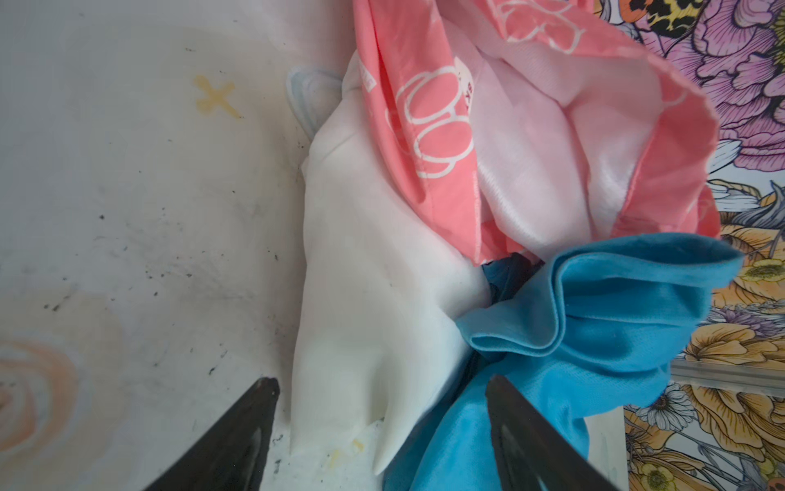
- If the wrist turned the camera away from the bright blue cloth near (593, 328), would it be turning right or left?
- left
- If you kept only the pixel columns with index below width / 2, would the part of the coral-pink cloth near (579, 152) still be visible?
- no
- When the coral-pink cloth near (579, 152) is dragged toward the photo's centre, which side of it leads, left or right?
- left
